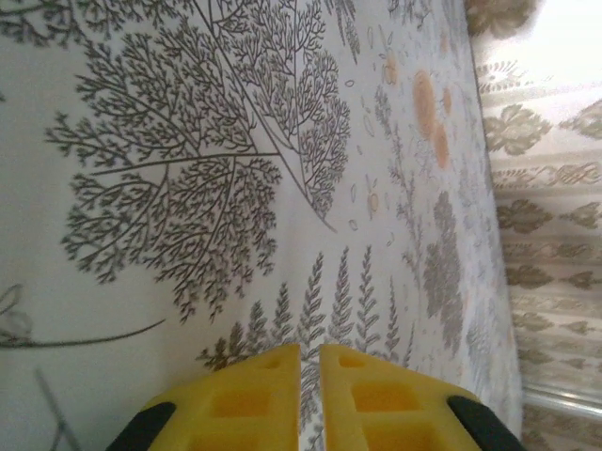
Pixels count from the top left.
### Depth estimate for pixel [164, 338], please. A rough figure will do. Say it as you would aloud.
seventy-five millimetres

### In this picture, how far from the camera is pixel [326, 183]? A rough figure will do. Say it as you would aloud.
one hundred twenty-six millimetres

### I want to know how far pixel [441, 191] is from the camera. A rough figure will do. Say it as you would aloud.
two hundred forty-six millimetres

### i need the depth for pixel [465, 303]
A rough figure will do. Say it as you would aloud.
three hundred nine millimetres

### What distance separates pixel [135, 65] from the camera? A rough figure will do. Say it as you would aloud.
sixty-nine millimetres

